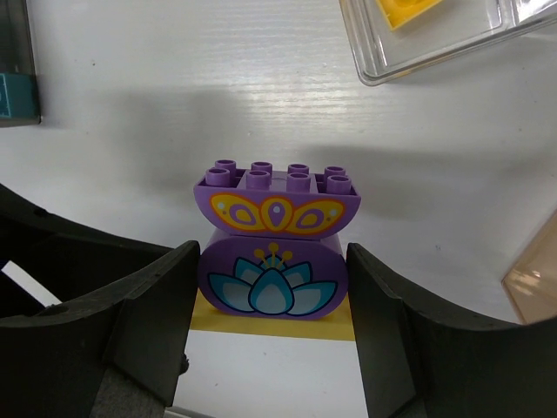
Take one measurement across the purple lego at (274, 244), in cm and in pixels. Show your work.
Physical span ≈ 6.2 cm
Edges: (271, 316), (278, 171)
Apparent span = √((278 − 271)² + (316 − 171)²) = 145 px
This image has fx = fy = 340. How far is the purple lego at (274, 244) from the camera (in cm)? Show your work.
Distance from the camera = focal length × physical span / apparent span = 340 × 6.2 / 145 = 14.5 cm
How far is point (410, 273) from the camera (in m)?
0.224
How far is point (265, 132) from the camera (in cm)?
22.6
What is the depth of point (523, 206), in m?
0.193
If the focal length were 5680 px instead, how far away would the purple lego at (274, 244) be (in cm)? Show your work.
Distance from the camera = focal length × physical span / apparent span = 5680 × 6.2 / 145 = 242.9 cm
